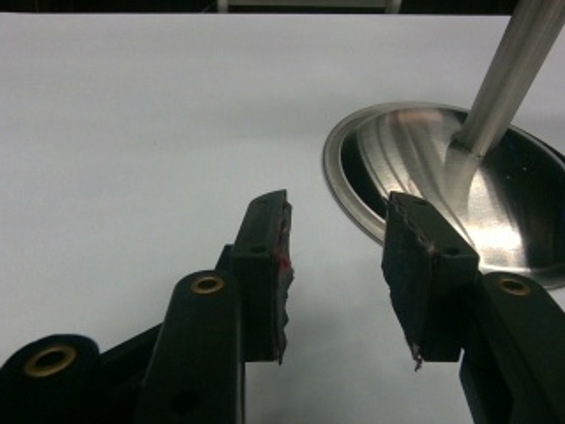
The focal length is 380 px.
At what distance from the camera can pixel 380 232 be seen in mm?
165

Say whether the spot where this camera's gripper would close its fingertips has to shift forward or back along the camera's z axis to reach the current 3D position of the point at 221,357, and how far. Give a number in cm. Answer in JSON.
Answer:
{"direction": "back", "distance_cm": 5.5}

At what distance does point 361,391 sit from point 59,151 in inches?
7.07

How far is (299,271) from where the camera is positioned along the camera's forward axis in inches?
5.94

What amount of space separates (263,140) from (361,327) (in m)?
0.119

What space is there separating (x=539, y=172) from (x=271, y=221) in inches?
7.35

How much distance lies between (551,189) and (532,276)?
6.6cm

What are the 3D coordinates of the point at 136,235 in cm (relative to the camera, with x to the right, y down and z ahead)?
(-5.9, 1.0, 16.0)

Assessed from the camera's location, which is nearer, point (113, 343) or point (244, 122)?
point (113, 343)

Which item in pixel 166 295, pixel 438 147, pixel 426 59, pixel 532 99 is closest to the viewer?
pixel 166 295

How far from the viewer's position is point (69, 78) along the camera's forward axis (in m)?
0.249

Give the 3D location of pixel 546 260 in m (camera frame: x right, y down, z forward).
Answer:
(0.114, 0.021, 0.158)

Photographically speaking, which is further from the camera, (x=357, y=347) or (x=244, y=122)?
(x=244, y=122)

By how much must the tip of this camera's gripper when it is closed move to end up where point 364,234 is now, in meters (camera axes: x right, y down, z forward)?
(0.021, 0.008, 0.056)

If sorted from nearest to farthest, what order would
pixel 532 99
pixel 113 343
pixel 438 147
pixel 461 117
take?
1. pixel 113 343
2. pixel 438 147
3. pixel 461 117
4. pixel 532 99

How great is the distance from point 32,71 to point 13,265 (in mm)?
164

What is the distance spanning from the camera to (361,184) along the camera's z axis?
18.5 centimetres

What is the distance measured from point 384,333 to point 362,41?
0.277 meters

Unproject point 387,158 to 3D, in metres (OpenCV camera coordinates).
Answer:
(0.056, -0.029, 0.202)

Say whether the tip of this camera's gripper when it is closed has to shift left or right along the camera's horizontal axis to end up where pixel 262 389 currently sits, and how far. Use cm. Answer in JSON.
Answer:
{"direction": "left", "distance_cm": 2.2}

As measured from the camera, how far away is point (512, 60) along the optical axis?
0.152 meters

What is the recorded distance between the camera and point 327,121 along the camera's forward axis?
0.763 feet

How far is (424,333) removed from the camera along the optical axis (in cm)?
7.3

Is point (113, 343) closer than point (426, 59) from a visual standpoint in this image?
Yes

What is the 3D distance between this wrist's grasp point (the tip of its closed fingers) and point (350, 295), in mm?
45

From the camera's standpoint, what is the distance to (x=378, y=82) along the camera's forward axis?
0.277 m

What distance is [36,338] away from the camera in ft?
0.416
